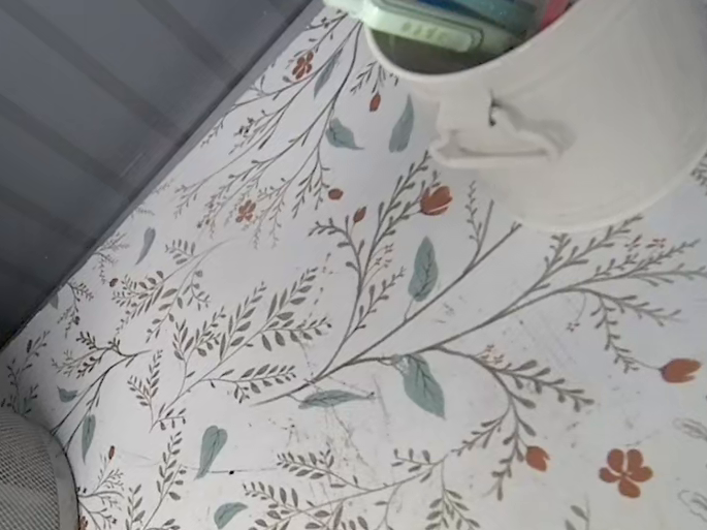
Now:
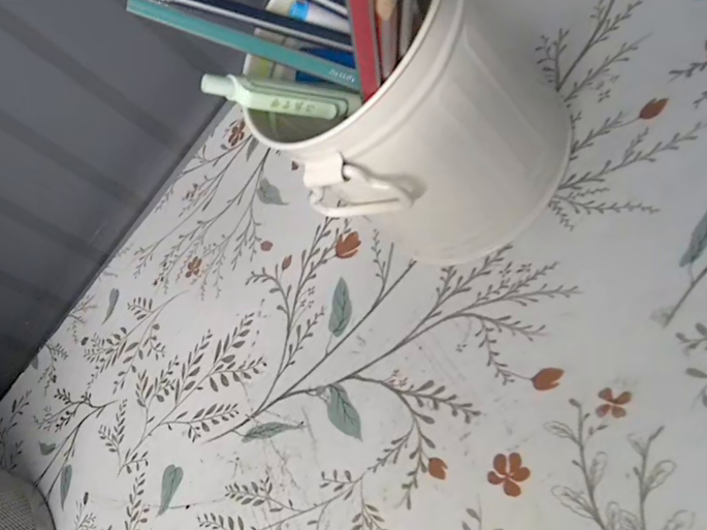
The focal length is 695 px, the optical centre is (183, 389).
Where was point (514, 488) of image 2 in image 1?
[632, 488]
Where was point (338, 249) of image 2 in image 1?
[423, 204]
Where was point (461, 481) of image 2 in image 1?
[566, 475]
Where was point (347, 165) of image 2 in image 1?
[496, 107]
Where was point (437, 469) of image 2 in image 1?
[536, 459]
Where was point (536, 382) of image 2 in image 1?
[665, 373]
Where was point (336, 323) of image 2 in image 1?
[419, 287]
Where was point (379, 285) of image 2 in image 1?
[473, 249]
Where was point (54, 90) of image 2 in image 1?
out of view
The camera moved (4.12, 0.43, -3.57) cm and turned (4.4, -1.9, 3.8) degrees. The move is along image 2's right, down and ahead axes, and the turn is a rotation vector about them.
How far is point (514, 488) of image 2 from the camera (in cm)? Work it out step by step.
In image 1: (632, 488)
Lens distortion: small
Without the rotation = (632, 488) rotated by (-4.4, 1.9, -3.8) degrees = (679, 514)
Disparity in x = 679 - 514 = 165 px
Pixels from centre = 679 - 183 = 496 px
Depth = (focal length * move right - pixels from centre * move ahead) / disparity = (695 * 4.12 - 496 * (-3.57)) / 165 = (2863.4 - (-1770.72)) / 165 = 4634.12 / 165 = 28.1 cm
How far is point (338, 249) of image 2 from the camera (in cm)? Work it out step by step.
In image 1: (423, 204)
Lens distortion: small, but non-square pixels can throw off triangulation
Estimated depth ~ 38.7 cm
